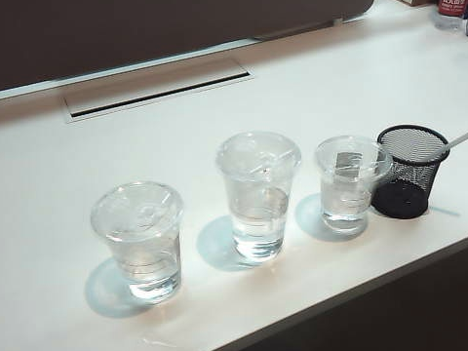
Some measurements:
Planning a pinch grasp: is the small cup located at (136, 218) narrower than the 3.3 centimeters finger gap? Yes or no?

No

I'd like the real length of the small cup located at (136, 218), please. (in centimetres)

13.7

